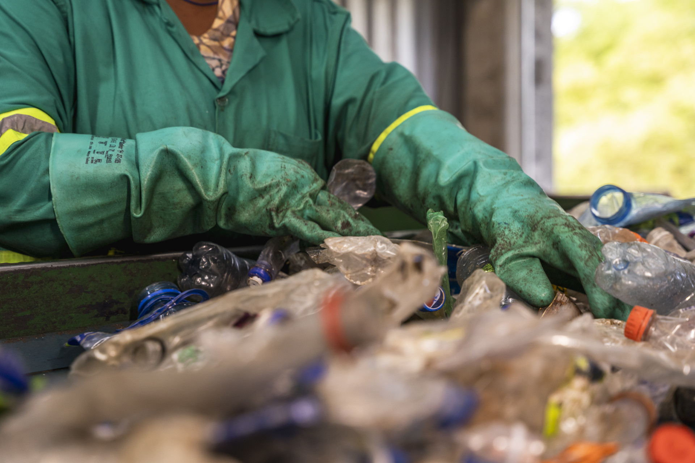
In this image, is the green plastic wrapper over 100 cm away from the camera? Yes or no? No
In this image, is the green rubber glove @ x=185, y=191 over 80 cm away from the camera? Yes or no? No
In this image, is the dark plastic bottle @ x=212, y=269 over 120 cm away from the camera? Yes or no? No
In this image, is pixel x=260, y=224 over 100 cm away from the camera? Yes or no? No
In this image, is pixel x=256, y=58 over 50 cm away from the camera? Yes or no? Yes
